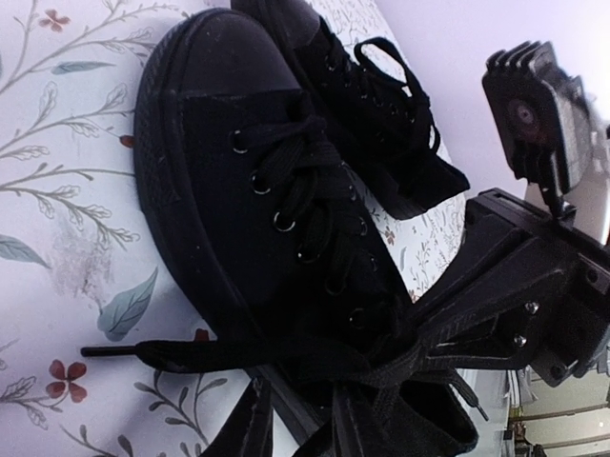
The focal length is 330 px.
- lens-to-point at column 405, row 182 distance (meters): 0.236
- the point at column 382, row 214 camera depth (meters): 0.276
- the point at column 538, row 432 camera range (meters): 3.161
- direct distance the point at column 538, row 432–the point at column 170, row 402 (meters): 5.482
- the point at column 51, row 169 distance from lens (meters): 0.087
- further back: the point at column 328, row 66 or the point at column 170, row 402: point at column 328, row 66
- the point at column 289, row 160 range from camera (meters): 0.117
